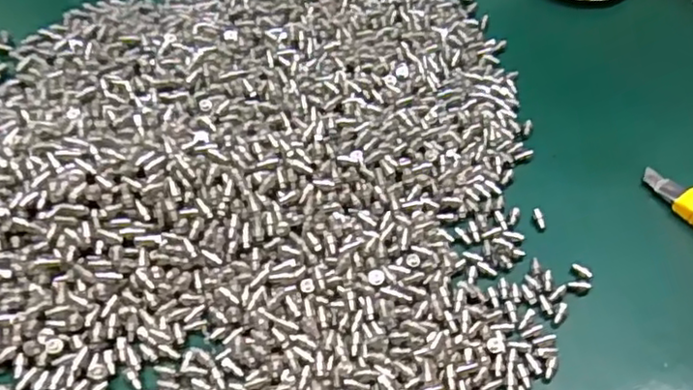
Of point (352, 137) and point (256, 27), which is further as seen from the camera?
point (256, 27)

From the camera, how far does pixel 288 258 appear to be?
282 mm

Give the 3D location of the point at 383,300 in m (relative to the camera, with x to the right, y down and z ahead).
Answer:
(0.016, 0.043, 0.268)

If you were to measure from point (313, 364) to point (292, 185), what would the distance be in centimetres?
8.1

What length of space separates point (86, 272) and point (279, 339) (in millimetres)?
82

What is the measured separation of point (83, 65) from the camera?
366mm

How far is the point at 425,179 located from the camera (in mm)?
306

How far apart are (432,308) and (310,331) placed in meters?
0.049

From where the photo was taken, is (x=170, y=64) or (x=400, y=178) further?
(x=170, y=64)

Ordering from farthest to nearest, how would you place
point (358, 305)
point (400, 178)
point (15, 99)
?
point (15, 99) > point (400, 178) > point (358, 305)

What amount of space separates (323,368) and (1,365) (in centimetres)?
12.1

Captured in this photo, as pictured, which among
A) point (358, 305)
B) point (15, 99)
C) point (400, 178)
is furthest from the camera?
point (15, 99)

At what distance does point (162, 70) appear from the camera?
35.2cm

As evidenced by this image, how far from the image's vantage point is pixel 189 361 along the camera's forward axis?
26.4 cm

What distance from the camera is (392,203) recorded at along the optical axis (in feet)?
0.975

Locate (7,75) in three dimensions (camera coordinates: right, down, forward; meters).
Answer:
(-0.170, -0.061, 0.375)

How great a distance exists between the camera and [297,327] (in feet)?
0.876

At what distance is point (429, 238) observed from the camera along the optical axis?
290 mm

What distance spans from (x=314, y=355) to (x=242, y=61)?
0.165 m

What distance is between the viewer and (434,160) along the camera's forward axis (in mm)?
313

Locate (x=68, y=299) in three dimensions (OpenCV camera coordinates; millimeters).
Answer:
(-106, 41, 276)

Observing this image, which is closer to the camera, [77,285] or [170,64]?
[77,285]
